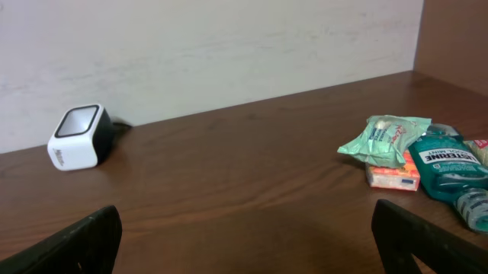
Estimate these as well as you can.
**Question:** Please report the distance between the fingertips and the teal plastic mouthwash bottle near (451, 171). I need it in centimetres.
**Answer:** 30.1 cm

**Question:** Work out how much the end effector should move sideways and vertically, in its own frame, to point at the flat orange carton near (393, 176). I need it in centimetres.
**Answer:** 18.7 cm to the right, then 10.2 cm down

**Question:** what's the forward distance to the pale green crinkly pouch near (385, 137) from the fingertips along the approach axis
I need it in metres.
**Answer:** 0.212 m

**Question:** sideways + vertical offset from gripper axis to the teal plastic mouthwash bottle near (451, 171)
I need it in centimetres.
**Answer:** 23.7 cm to the right, then 8.1 cm down

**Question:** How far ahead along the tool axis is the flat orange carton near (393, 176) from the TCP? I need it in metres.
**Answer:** 0.187 m

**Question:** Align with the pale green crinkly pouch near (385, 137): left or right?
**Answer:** right

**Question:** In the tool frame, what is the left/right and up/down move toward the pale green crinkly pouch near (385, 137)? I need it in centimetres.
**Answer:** 18.1 cm to the right, then 6.0 cm down

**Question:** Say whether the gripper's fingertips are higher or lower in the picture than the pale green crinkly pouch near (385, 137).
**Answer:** lower

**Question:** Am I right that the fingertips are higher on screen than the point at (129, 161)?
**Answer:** no

